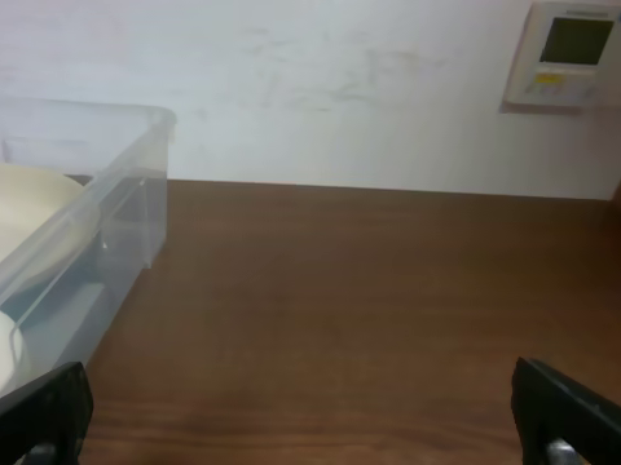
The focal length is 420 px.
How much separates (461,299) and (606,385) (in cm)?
12.8

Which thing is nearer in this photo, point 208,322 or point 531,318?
point 208,322

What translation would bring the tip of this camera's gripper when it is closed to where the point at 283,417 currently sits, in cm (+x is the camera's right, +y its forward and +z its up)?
(-1.3, 18.5, -9.0)

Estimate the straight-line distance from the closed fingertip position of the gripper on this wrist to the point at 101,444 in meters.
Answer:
0.219

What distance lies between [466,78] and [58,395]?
1.990 feet

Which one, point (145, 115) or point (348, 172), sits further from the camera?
point (348, 172)

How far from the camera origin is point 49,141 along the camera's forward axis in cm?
41.9

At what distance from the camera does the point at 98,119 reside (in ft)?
1.354

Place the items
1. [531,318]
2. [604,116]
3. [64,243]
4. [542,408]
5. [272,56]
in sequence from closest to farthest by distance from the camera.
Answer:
[542,408] → [64,243] → [531,318] → [272,56] → [604,116]

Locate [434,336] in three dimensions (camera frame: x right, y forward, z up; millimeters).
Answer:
(105, 365, -89)

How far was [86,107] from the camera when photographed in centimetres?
40.9

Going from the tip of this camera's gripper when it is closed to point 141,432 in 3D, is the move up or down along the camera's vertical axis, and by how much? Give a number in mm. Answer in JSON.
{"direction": "down", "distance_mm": 92}

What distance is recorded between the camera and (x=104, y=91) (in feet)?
1.777

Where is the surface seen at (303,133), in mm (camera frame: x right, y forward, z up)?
(-11, 595, 140)

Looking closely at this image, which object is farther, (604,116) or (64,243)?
(604,116)

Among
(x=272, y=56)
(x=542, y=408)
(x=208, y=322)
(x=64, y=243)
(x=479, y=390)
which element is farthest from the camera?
(x=272, y=56)

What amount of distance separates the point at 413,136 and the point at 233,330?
40.1 cm

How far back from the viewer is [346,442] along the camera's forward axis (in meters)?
0.269

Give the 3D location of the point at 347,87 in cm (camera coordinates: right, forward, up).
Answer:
(4.9, 56.8, 19.6)

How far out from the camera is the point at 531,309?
16.23 inches

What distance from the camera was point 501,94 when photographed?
0.588m

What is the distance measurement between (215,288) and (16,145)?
0.862 ft

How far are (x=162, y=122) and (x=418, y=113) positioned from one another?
1.200 ft

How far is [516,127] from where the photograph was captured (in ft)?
2.014

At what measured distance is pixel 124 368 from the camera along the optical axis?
301 millimetres

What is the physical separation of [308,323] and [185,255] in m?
0.159

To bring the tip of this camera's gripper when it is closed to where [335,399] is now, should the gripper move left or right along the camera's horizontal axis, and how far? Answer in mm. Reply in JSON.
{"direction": "right", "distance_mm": 22}
